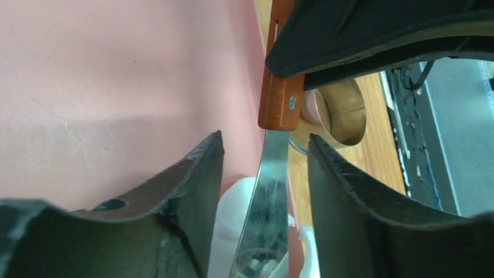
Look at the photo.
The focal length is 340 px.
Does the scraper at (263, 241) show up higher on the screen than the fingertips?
No.
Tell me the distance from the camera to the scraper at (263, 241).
0.159m.
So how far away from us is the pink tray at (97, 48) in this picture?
Roughly 0.172m.
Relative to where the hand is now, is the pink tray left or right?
Left!
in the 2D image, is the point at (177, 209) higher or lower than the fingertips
Lower.
